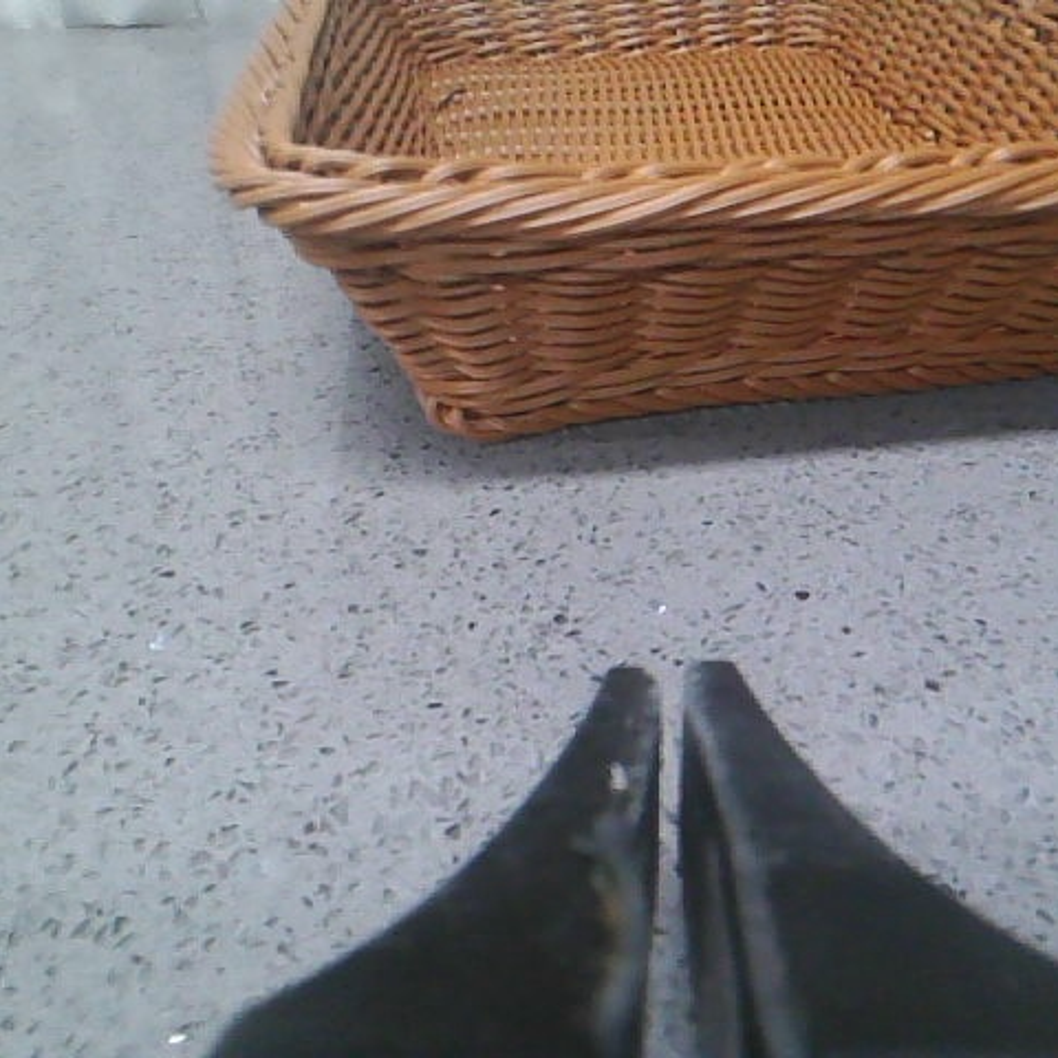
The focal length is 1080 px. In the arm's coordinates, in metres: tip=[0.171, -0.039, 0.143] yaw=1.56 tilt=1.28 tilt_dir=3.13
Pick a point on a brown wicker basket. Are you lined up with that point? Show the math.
Brown wicker basket: pixel (594, 208)
Where the gripper would land if lowered vertically: (646, 989)
Error right in the picture ≈ -0.013 m
Error up in the picture ≈ 0.101 m
Picture right, in the arm's axes = (cos(yaw), sin(yaw)) = (cos(1.56), sin(1.56)) = (0.011, 1.000)
Picture up, in the arm's axes = (-sin(yaw), cos(yaw)) = (-1.000, 0.011)
Move = error right × picture right + error up × picture up = -0.013 × (0.011, 1.000) + 0.101 × (-1.000, 0.011) = (-0.101, -0.012) m
Goal = tip + move = (0.171, -0.039) + (-0.101, -0.012) = (0.070, -0.051) m
Length of the move = √((-0.101)² + (-0.012)²) = 0.102 m
Lined up (within 0.02 m)? 0.102 ≥ 0.02, so no
